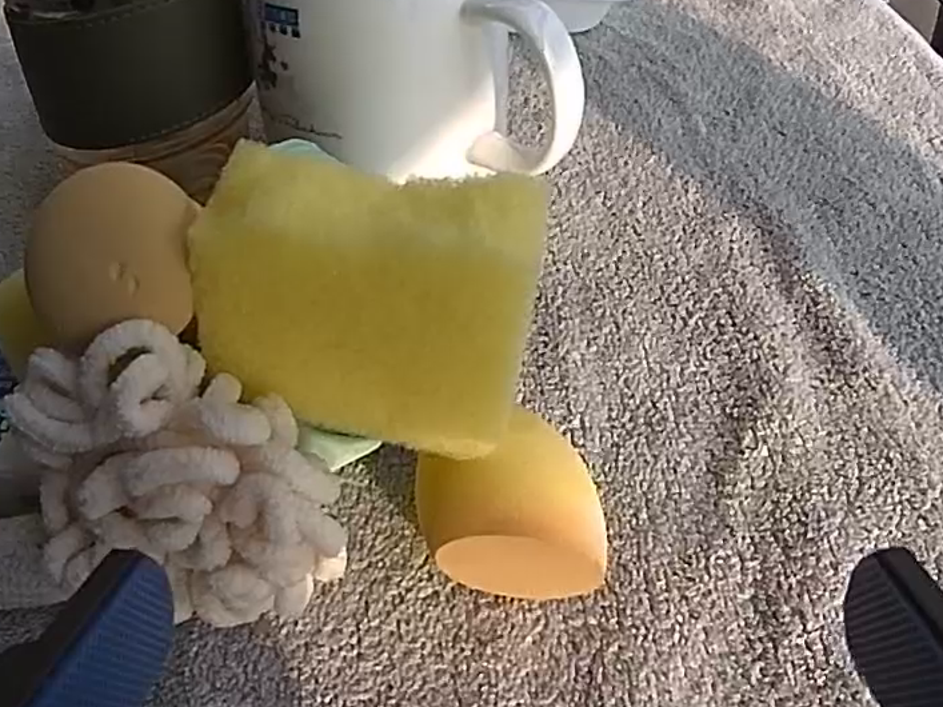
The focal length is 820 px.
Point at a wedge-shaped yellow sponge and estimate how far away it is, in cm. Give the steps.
Pixel: (366, 302)
Edge pixels: (191, 263), (529, 323)
Span in the image = √((529 − 191)² + (323 − 263)²) = 343 px
Real span ≈ 6.4 cm
Depth = focal length × real span / span in the image = 820 × 6.4 / 343 = 15.3 cm
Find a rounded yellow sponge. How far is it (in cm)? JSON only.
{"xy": [106, 235], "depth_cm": 14.2}
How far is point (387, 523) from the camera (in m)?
0.199
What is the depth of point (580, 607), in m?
0.183
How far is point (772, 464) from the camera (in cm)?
21.1
